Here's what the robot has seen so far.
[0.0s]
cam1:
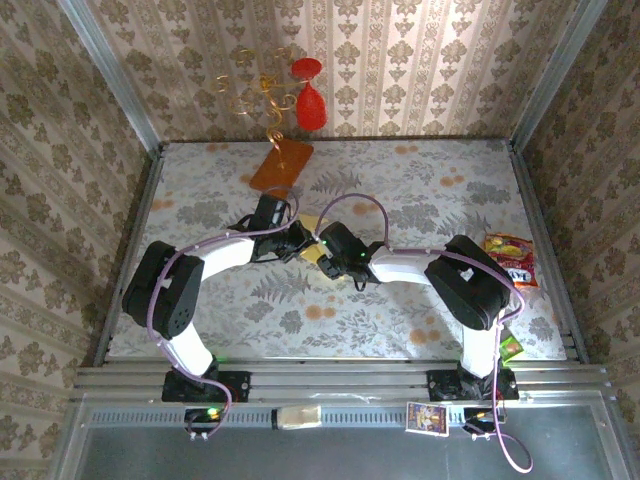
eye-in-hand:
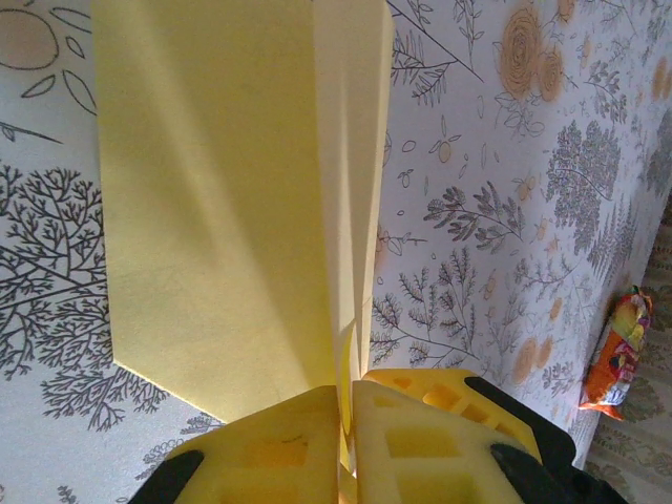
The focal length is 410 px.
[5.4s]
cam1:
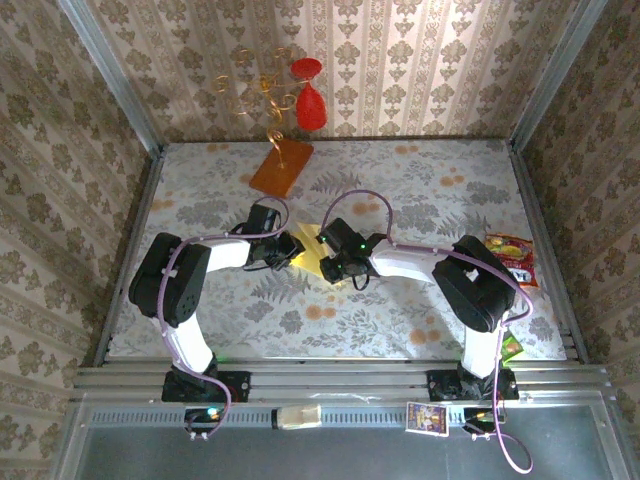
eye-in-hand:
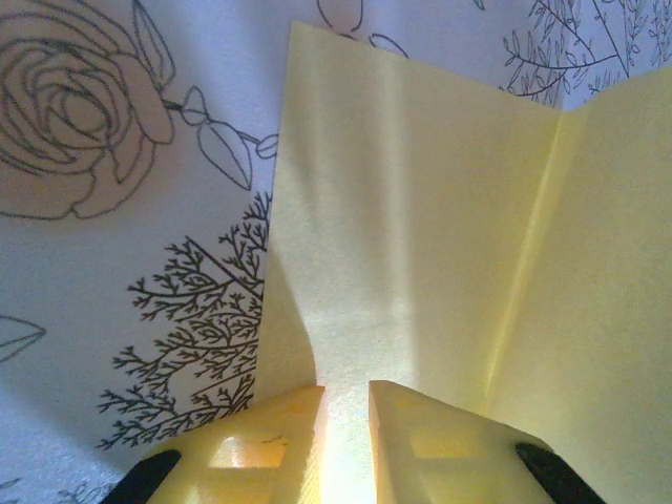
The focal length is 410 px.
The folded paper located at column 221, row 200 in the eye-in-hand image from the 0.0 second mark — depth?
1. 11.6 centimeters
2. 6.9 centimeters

1

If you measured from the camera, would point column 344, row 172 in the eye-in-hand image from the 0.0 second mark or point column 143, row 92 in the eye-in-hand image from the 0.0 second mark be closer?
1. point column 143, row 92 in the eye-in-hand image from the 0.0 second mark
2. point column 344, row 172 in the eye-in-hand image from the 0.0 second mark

1

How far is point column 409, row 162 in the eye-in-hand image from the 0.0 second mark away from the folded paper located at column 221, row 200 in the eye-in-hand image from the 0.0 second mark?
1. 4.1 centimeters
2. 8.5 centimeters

2

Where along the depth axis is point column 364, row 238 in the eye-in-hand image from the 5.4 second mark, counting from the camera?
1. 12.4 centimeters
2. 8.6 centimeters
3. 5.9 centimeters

2

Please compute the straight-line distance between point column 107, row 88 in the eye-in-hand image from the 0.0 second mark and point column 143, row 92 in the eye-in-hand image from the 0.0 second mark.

0.8 centimeters

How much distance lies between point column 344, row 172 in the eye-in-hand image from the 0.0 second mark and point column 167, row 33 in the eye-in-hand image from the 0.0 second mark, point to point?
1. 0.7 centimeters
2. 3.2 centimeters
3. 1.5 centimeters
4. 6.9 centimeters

4

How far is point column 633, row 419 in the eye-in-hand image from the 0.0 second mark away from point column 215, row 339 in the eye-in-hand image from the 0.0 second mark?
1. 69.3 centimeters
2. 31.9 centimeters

1

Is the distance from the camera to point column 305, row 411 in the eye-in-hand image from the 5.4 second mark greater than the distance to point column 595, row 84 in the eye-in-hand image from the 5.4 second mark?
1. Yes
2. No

2

